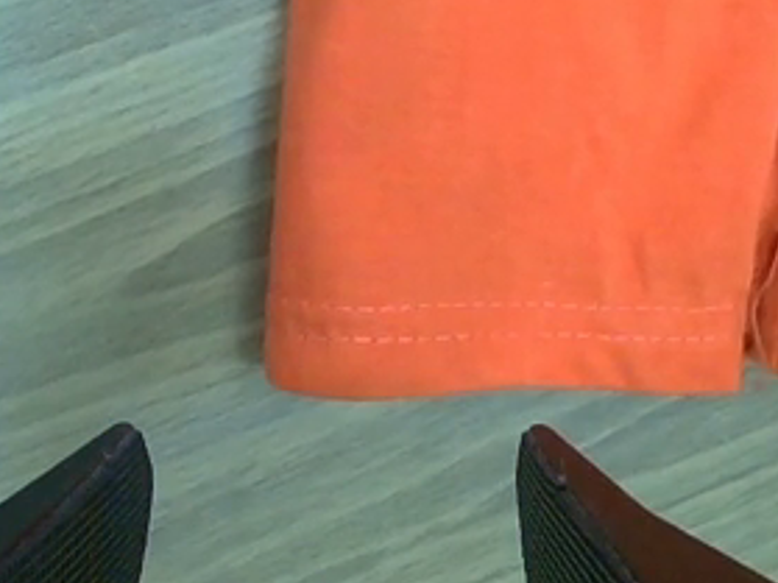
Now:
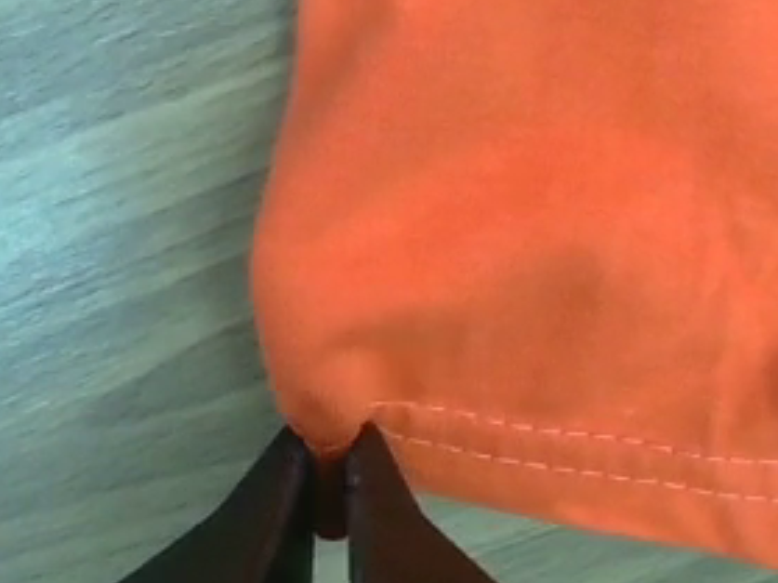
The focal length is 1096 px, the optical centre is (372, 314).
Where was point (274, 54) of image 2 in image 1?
[275, 4]
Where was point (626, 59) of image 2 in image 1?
[508, 14]
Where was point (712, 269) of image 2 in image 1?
[573, 163]
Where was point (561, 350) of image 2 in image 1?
[474, 225]
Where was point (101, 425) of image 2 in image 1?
[136, 295]
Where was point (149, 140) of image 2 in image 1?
[186, 65]
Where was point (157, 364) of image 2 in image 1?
[181, 242]
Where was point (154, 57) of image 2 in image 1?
[194, 4]
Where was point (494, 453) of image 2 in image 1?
[429, 308]
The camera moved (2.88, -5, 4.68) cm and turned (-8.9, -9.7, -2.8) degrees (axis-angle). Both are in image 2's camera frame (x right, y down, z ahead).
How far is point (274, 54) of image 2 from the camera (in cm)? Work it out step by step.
Match in image 1: (275, 4)
Lens distortion: small
With the camera's turn undone = (275, 4) rotated by (8.9, 9.7, 2.8) degrees = (482, -191)
Disparity in y = -191 - 54 = -245 px
Pixels from centre = -191 - 314 = -505 px
Depth = (focal length × move down - pixels from centre × move ahead) / disparity = (1096 × (-5) - (-505) × 4.68) / (-245) = (-5480 - (-2363.4)) / (-245) = -3116.6 / (-245) = 12.7 cm
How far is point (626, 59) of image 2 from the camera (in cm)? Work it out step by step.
Match in image 1: (508, 14)
Lens distortion: small
With the camera's turn undone = (508, 14) rotated by (8.9, 9.7, 2.8) degrees = (737, -182)
Disparity in y = -182 - 59 = -241 px
Pixels from centre = -182 - 314 = -496 px
Depth = (focal length × move down - pixels from centre × move ahead) / disparity = (1096 × (-5) - (-496) × 4.68) / (-241) = (-5480 - (-2321.28)) / (-241) = -3158.72 / (-241) = 13.1 cm
